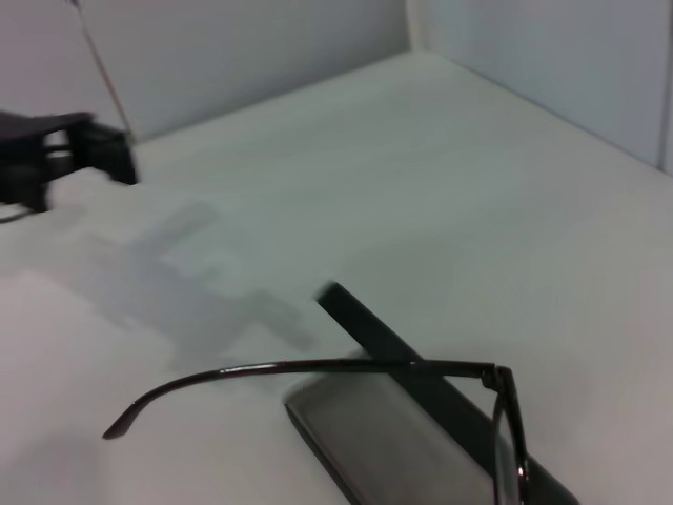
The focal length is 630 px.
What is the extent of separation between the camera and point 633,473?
336 mm

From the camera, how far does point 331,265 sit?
0.520 metres

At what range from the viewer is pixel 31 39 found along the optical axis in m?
0.645

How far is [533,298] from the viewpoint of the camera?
0.453 m

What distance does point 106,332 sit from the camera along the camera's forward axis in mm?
499

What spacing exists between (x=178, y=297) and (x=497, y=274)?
0.836 ft

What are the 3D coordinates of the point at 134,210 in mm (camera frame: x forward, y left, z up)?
(641, 210, 43)

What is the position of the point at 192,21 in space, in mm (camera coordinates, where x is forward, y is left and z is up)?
(707, 166, 256)

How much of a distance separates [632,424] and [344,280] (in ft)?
0.746

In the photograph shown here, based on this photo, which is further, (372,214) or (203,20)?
(203,20)

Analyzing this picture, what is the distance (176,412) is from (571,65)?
462 millimetres

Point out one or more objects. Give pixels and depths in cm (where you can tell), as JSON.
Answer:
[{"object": "glasses", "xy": [315, 367]}, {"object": "case", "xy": [384, 431], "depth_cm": 37.5}]

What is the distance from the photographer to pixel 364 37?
816 mm

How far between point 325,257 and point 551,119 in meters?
0.288

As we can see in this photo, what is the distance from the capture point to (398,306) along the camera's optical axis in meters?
0.467

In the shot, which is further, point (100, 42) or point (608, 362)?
point (100, 42)

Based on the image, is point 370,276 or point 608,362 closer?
point 608,362

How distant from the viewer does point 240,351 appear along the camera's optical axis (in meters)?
0.457
